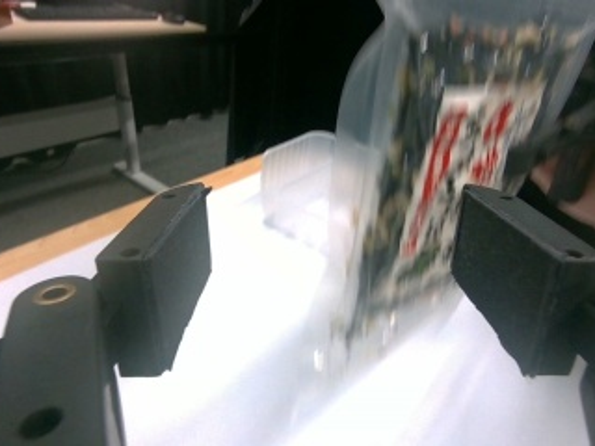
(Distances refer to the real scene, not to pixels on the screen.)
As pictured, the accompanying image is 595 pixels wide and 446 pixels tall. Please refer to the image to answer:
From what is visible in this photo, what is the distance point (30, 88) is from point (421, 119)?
6.926 feet

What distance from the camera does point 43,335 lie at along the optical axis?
0.203 feet

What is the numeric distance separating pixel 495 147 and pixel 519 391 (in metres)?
0.247

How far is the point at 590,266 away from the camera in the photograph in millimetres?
71

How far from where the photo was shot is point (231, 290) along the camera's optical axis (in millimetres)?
424

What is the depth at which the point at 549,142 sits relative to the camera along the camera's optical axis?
0.790ft

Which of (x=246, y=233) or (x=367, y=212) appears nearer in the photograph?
(x=367, y=212)

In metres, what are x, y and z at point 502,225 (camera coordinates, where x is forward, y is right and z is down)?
(0.087, 0.045, 0.001)

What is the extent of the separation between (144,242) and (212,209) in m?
0.490

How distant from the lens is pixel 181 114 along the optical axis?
2.581 metres

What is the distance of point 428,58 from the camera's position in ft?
0.518

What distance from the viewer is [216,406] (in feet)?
1.025

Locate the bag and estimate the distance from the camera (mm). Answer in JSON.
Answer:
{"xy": [432, 158], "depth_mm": 184}

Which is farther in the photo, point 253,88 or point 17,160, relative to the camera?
point 17,160

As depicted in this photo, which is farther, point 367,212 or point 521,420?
point 521,420

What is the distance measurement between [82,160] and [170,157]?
425 millimetres

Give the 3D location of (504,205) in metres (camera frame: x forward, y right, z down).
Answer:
(0.093, 0.049, -0.004)

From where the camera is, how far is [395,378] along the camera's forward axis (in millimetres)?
347
